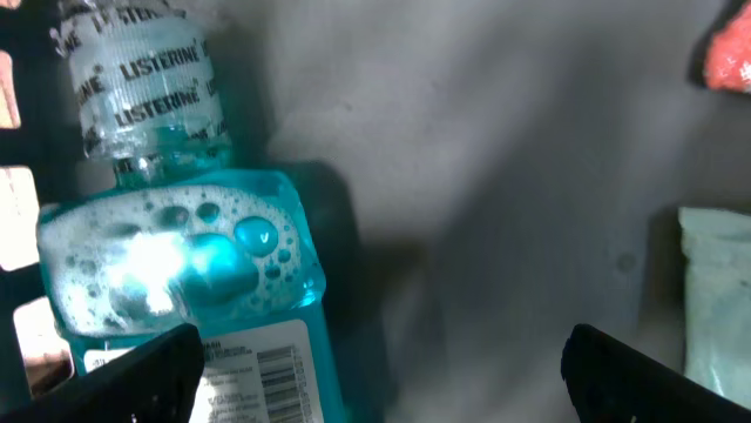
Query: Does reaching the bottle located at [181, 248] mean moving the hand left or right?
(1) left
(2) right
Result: 1
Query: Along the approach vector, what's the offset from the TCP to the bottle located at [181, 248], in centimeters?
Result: 1.0 cm
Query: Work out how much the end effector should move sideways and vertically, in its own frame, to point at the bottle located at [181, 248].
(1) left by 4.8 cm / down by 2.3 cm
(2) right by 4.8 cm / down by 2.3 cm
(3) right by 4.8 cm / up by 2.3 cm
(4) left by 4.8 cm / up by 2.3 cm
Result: 4
